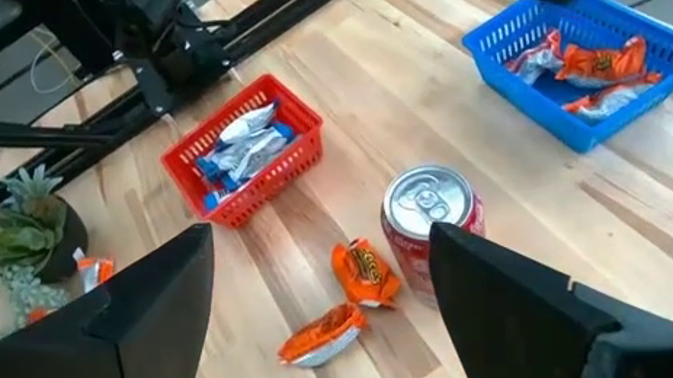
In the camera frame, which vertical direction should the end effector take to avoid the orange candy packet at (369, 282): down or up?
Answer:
up
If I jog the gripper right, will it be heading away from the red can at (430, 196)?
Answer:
nope
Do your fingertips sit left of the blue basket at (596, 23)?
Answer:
yep
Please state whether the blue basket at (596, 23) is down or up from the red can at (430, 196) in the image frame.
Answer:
up
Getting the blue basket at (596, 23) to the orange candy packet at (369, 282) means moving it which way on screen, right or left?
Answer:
left
